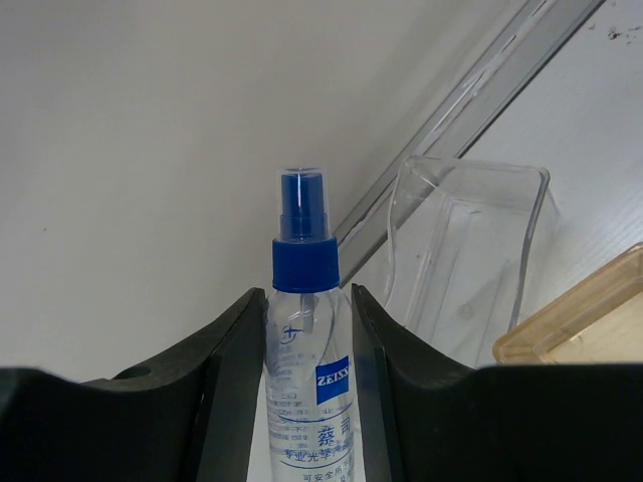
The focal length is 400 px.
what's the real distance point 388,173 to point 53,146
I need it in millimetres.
230 millimetres
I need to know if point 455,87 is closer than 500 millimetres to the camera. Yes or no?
yes
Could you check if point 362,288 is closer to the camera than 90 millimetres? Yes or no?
no
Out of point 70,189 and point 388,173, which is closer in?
point 70,189
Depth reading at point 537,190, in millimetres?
246 millimetres
